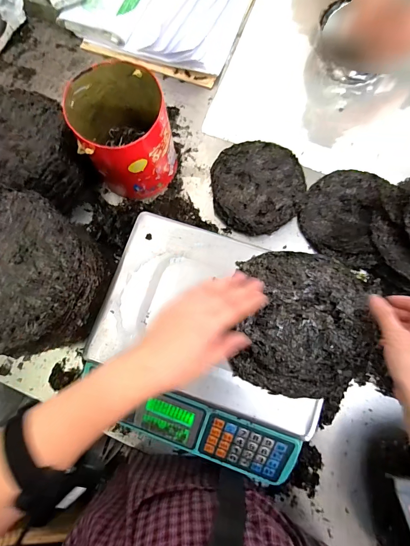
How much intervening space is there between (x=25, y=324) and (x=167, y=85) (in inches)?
24.73

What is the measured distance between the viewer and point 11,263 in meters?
0.424

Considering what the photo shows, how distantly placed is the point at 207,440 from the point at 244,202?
16.90 inches

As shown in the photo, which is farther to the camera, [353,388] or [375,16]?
[375,16]

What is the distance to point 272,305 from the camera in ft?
1.462

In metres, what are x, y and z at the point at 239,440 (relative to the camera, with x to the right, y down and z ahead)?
(0.049, 0.236, 0.465)

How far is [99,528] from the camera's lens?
0.374 m

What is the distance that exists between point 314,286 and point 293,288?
1.15 inches

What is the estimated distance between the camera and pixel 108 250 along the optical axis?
2.115 feet

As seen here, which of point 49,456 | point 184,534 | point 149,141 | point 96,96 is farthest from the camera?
point 96,96

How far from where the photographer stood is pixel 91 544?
34.8 centimetres

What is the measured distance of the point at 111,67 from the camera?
0.550 meters

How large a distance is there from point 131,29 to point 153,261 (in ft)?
2.002

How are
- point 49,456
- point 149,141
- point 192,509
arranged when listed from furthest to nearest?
1. point 149,141
2. point 192,509
3. point 49,456

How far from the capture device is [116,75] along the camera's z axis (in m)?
0.565

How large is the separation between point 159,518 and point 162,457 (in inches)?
8.07

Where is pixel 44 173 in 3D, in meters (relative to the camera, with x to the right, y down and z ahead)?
(-0.283, -0.175, 0.581)

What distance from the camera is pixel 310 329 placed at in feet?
1.414

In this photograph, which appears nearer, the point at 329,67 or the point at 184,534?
the point at 184,534

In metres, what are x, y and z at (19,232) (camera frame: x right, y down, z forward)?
(-0.242, -0.053, 0.430)

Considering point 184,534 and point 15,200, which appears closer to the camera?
point 184,534

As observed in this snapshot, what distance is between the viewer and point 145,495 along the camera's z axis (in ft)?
1.287

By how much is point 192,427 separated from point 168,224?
30.0cm
